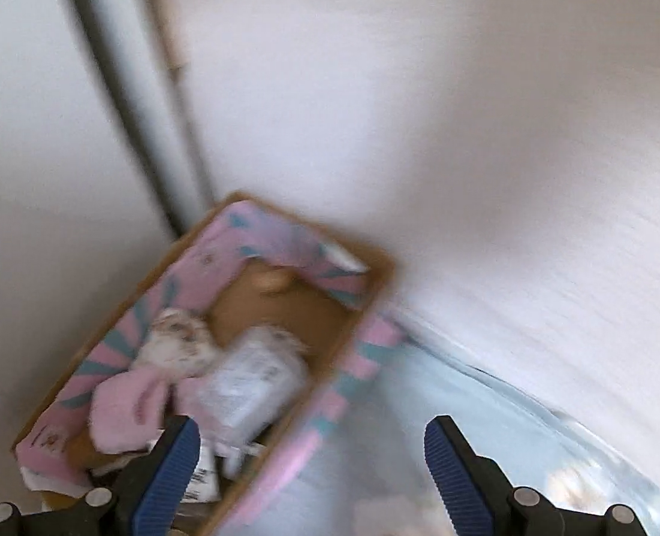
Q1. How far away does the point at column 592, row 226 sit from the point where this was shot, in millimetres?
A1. 177 mm

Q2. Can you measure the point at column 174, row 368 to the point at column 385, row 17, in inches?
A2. 11.9 in

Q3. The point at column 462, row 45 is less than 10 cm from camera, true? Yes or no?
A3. no

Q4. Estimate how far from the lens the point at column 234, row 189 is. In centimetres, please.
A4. 36.7 cm

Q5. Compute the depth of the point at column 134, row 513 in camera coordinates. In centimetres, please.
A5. 5.9 cm

